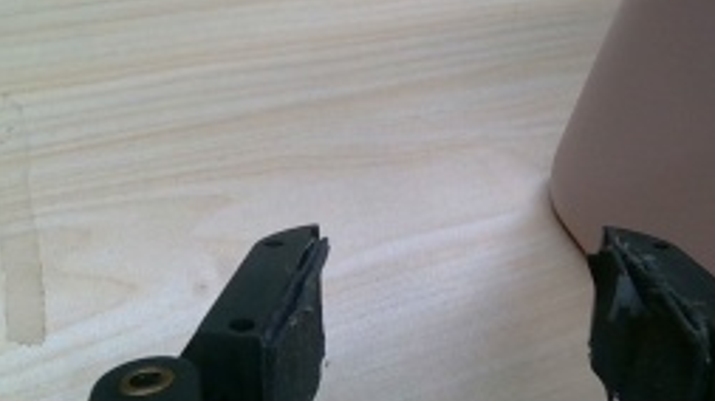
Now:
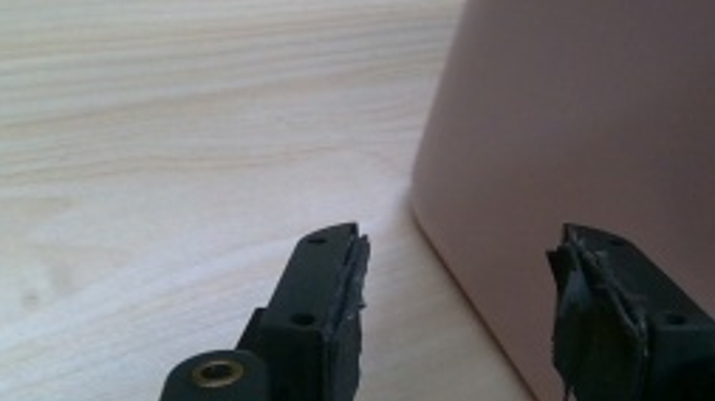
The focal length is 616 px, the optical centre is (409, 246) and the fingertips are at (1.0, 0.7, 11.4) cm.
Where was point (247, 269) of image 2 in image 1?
[395, 261]
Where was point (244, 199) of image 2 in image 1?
[387, 194]
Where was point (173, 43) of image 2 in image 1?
[312, 49]
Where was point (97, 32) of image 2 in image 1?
[243, 42]
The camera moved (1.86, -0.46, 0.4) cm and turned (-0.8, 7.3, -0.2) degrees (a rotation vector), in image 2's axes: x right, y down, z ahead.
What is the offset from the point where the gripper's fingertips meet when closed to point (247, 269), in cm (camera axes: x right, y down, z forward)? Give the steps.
In image 1: (395, 261)
Lens distortion: small
Without the rotation = (395, 261) rotated by (0.8, -7.3, 0.2) degrees = (316, 252)
Disparity in x = 316 − 247 = 69 px
Pixels from centre = 316 − 409 = -93 px
Depth = (focal length × move right − pixels from centre × move ahead) ÷ disparity = (616 × 1.86 − (-93) × 0.4) ÷ 69 = (1145.76 − (-37.2)) ÷ 69 = 1182.96 ÷ 69 = 17.1 cm
Right of the camera = (x − centre x) × depth ÷ focal length = (247 − 409) × 17.1 ÷ 616 = -4.5 cm
Down from the camera = (y − centre y) × depth ÷ focal length = (269 − 246) × 17.1 ÷ 616 = 0.6 cm
From the fingertips = (right, down, depth) − fingertips = (-4.5, 0.6, 17.1) − (1.0, 0.7, 11.4) = (-5.5, -0.1, 5.7) cm
If I closed now, would that point be between the fingertips? no
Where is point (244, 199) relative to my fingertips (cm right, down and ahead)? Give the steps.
In image 1: (387, 194)
Lens distortion: small
Without the rotation = (387, 194) rotated by (0.8, -7.3, 0.2) degrees = (308, 184)
Disparity in x = 308 − 244 = 64 px
Pixels from centre = 308 − 409 = -101 px
Depth = (focal length × move right − pixels from centre × move ahead) ÷ disparity = (616 × 1.86 − (-101) × 0.4) ÷ 64 = (1145.76 − (-40.4)) ÷ 64 = 1186.16 ÷ 64 = 18.5 cm
Right of the camera = (x − centre x) × depth ÷ focal length = (244 − 409) × 18.5 ÷ 616 = -5.0 cm
Down from the camera = (y − centre y) × depth ÷ focal length = (199 − 246) × 18.5 ÷ 616 = -1.4 cm
From the fingertips = (right, down, depth) − fingertips = (-5.0, -1.4, 18.5) − (1.0, 0.7, 11.4) = (-6.0, -2.1, 7.1) cm
If I closed now, would that point be between the fingertips? no
